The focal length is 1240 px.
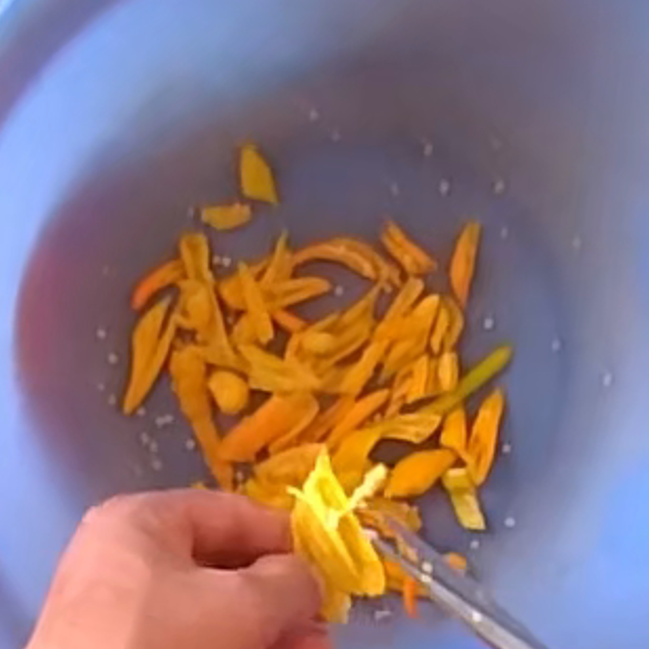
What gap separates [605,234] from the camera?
21.73 inches

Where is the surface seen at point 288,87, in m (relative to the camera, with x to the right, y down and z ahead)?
(-0.016, -0.105, 0.552)

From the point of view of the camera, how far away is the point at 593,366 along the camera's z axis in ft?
1.88

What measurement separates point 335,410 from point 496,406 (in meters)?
0.07

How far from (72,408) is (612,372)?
0.801 feet

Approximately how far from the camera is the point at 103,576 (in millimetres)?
355

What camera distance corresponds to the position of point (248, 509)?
40.9cm

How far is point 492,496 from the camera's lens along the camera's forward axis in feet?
1.87

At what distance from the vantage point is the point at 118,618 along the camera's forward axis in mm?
340

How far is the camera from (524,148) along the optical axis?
557 mm

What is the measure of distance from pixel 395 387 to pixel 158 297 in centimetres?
11.5

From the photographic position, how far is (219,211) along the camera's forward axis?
564mm

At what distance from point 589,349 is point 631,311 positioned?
0.095 ft

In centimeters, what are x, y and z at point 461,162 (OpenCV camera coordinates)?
(6.2, -7.3, 56.8)

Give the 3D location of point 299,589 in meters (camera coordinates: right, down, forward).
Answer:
(-0.008, 0.082, 0.379)

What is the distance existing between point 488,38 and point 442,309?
0.392ft

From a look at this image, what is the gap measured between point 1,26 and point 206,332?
0.18m

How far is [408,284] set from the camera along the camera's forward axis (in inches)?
22.21
